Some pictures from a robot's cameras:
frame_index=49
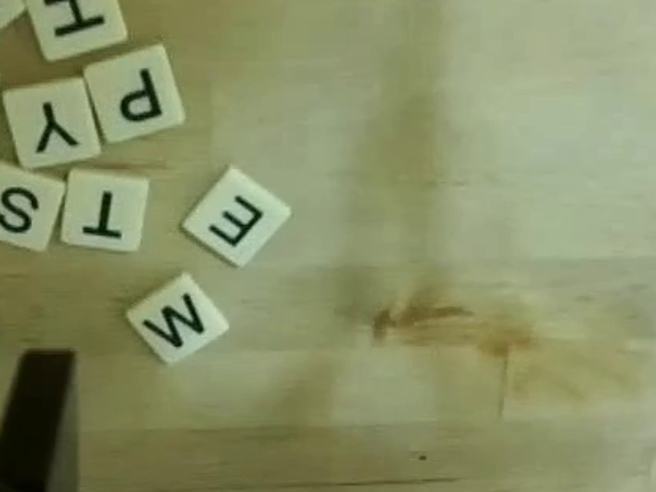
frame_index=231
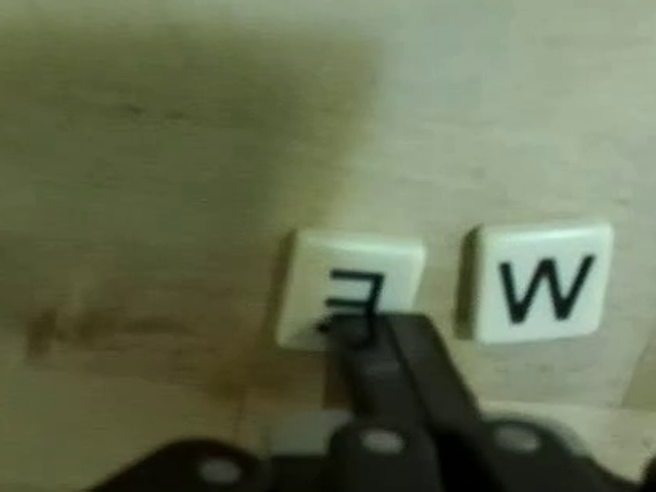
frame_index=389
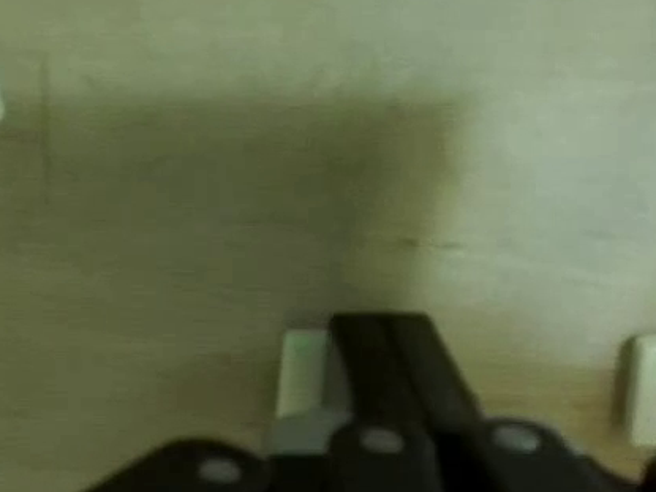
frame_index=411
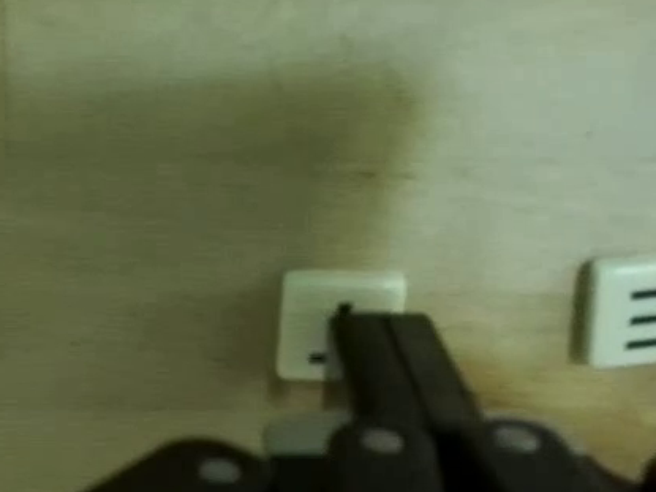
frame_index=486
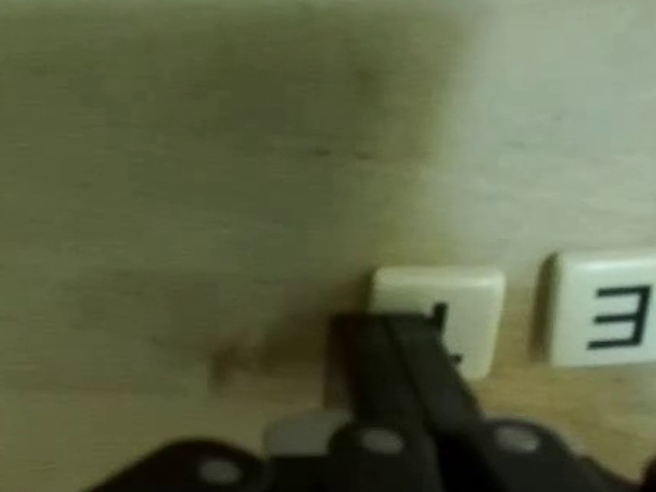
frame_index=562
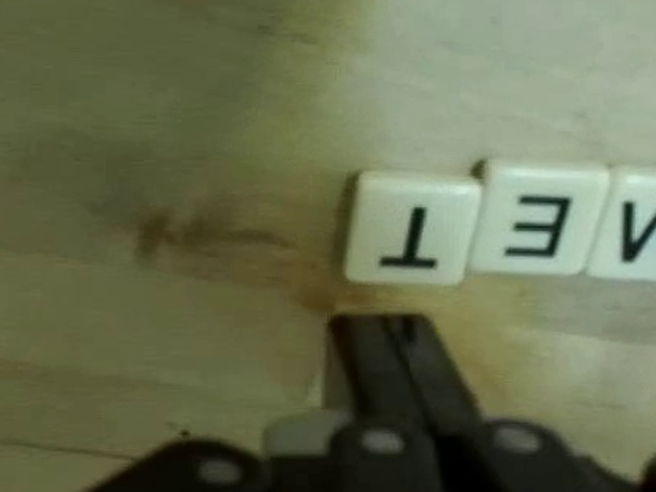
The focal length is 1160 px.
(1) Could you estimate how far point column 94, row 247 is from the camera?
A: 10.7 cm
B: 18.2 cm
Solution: B
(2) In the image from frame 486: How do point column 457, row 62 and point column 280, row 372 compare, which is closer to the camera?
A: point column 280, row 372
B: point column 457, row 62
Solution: B
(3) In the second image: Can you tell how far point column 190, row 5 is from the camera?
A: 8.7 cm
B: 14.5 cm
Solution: B
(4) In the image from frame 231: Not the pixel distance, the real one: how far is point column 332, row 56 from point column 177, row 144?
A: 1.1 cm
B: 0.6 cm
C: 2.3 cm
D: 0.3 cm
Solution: C
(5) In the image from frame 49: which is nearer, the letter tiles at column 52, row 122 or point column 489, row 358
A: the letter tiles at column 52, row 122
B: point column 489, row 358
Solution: A
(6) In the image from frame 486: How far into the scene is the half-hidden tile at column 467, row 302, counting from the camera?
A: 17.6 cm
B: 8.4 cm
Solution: A
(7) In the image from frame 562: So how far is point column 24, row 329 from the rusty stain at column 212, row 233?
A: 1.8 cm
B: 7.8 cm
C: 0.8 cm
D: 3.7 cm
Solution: D
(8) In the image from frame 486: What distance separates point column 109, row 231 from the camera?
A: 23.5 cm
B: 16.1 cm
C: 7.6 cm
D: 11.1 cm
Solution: B
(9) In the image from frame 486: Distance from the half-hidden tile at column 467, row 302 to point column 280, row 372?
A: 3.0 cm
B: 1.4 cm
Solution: A
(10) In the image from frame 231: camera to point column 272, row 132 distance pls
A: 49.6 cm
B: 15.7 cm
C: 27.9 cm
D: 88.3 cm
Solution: B
